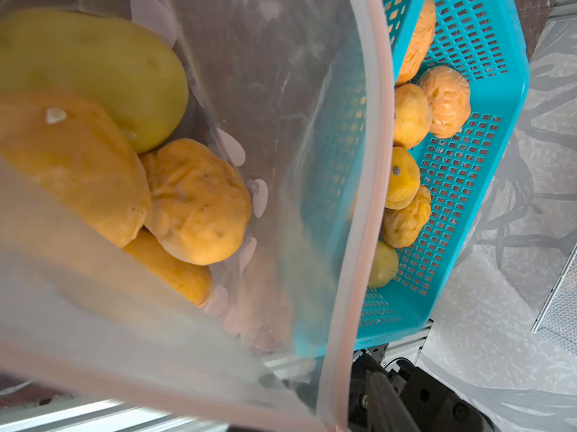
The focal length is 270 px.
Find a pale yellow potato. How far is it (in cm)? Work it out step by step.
Location: (198, 219)
Edge pixels: (193, 140), (201, 264)
Size in the image = sqrt((201 - 193)^2 + (264 - 140)^2) = 124 px
Physical size ≈ 7.2 cm
Distance = focal length * physical size / size in the image = 270 * 7.2 / 124 = 15.7 cm
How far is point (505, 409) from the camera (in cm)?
59.0
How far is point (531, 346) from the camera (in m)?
0.569
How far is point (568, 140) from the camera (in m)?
0.560
